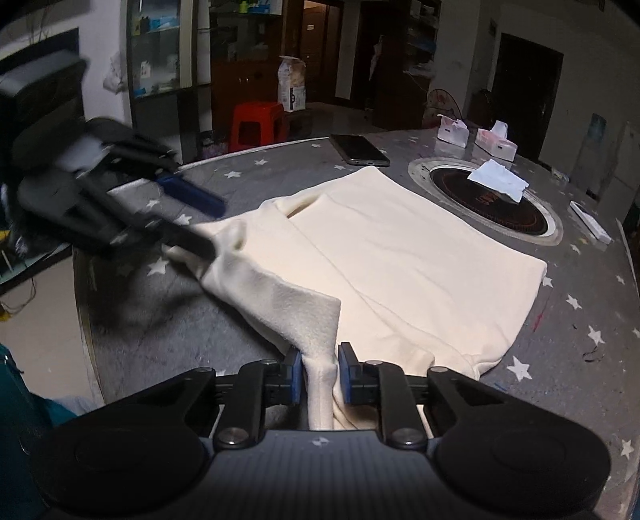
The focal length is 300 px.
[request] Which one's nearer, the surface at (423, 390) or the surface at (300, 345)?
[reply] The surface at (423, 390) is closer to the camera.
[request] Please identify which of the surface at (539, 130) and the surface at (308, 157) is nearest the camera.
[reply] Should be the surface at (308, 157).
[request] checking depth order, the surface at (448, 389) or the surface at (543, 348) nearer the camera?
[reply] The surface at (448, 389) is nearer.
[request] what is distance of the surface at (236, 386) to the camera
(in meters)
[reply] It's about 0.081m away.
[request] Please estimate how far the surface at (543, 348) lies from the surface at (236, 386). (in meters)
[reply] Just about 0.257m.
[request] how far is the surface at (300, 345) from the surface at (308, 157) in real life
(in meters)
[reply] Looks like 0.420m.
